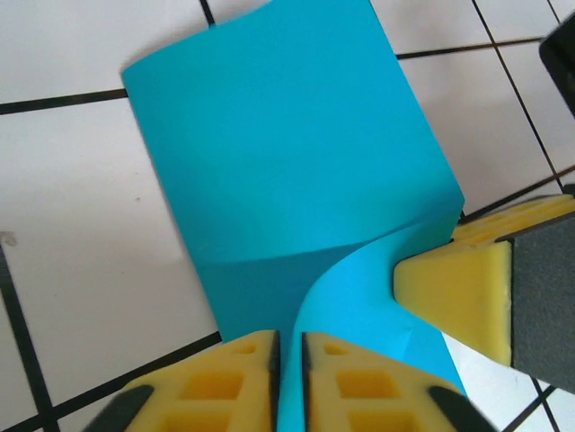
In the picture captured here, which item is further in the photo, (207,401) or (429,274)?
(429,274)

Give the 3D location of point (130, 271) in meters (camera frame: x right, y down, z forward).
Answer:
(-0.054, 0.019, 0.124)

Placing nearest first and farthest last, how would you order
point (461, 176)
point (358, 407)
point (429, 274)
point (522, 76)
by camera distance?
point (358, 407), point (429, 274), point (461, 176), point (522, 76)

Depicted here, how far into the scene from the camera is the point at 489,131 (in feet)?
0.724

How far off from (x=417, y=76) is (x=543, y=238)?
143 mm

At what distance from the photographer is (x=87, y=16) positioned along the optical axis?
0.456 ft

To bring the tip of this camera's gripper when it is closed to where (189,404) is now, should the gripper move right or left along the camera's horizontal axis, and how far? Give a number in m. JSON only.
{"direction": "left", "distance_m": 0.017}

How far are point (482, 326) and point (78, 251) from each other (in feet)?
0.423

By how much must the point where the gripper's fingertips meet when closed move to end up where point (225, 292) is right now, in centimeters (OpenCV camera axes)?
(-2.4, -0.7, 3.7)

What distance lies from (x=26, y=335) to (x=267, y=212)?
0.087 m

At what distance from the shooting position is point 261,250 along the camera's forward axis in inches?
5.32

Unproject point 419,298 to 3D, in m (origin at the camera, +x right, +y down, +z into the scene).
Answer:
(0.045, 0.027, 0.119)

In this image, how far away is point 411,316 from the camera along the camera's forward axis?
0.448 feet

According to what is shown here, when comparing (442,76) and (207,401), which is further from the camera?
(442,76)

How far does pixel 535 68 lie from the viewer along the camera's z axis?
26.0 centimetres

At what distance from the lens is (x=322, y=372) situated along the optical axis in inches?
2.67

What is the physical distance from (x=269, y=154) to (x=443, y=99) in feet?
0.427

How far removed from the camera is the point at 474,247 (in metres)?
0.105

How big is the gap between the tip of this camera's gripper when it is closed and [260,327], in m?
0.037

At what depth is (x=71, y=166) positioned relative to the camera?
0.124 m

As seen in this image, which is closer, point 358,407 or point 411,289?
point 358,407

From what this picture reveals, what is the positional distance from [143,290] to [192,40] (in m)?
0.103

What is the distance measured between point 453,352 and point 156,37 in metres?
0.196

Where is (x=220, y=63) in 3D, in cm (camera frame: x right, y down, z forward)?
(-2.7, -6.4, 14.7)

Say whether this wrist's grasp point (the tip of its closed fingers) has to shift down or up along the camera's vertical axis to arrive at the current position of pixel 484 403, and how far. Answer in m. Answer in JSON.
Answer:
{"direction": "down", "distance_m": 0.055}

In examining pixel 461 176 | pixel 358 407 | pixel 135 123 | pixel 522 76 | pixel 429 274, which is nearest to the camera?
pixel 358 407

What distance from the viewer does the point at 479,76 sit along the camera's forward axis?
23.1cm
